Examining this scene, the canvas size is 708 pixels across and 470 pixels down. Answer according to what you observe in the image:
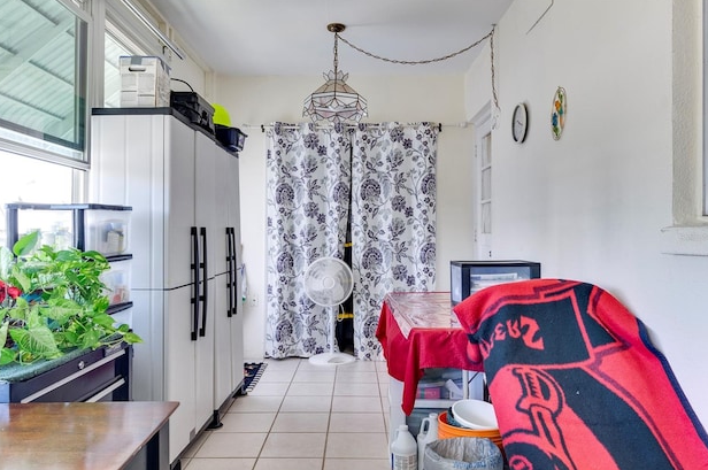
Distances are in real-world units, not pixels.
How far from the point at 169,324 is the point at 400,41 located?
2851 millimetres

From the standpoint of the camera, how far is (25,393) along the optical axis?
126cm

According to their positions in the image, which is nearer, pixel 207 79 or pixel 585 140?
pixel 585 140

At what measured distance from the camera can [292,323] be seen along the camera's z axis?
4318 millimetres

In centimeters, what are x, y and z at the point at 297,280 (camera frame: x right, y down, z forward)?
(-57, 46, 429)

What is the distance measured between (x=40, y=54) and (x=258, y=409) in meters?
2.50

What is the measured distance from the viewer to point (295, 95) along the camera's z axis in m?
4.40

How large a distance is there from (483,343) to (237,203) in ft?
7.22

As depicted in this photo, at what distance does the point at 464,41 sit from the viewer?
11.9 feet

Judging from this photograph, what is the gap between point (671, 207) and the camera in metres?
1.48

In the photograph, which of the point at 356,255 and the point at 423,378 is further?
the point at 356,255

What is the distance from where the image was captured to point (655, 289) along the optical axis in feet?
5.04

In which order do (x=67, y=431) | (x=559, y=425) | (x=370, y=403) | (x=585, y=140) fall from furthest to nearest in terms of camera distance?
(x=370, y=403) → (x=585, y=140) → (x=559, y=425) → (x=67, y=431)

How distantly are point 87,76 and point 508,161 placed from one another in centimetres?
272

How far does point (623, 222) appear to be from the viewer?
1.76m

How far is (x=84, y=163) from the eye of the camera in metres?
2.33

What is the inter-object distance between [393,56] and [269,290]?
8.26 feet

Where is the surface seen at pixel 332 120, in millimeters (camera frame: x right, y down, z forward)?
(-160, -862, 3229)

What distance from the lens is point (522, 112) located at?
2.84 metres

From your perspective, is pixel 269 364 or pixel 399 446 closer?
pixel 399 446

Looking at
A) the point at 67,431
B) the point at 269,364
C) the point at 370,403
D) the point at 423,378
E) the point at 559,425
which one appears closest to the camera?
the point at 67,431

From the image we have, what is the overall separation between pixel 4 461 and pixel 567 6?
282cm

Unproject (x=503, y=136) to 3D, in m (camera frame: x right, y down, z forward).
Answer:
(1.13, -0.74, 3.24)
